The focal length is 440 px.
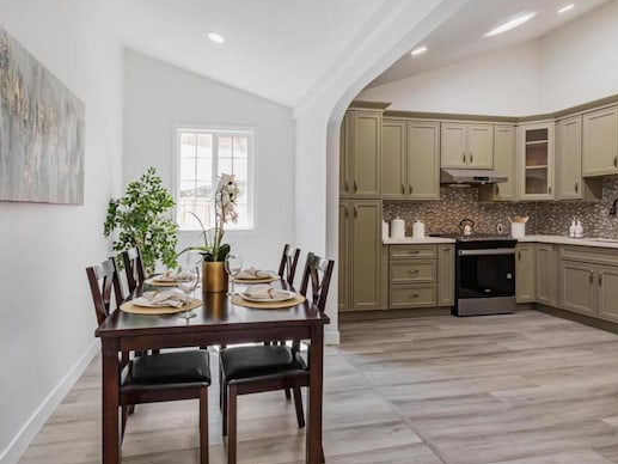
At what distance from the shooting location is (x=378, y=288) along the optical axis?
497 centimetres

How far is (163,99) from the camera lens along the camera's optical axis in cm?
534

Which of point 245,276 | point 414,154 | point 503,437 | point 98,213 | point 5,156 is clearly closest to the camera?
point 5,156

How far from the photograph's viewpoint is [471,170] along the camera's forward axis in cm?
551

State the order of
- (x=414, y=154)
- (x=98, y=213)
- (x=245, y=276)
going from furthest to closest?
(x=414, y=154)
(x=98, y=213)
(x=245, y=276)

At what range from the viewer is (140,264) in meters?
3.09

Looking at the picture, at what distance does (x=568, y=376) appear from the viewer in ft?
11.1

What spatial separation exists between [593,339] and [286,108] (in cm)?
429

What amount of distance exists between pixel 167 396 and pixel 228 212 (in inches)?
38.0

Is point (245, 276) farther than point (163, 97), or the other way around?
point (163, 97)

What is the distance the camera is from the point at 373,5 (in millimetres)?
2891

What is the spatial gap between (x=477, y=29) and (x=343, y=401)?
134 inches

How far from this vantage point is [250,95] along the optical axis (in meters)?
5.58

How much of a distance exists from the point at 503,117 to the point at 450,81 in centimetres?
83

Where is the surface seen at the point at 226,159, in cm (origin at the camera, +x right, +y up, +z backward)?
(-106, 93, -562)

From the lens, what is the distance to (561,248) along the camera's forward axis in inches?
203

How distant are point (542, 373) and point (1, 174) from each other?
147 inches

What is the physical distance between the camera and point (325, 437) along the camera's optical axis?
2415 millimetres

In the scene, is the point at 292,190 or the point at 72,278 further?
the point at 292,190

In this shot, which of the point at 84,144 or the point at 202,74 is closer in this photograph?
the point at 84,144

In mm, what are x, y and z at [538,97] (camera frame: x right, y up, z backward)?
(3128, 1834, -6009)

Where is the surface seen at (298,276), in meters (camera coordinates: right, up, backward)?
(-0.13, -0.54, -5.32)

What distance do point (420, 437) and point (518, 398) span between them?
946mm
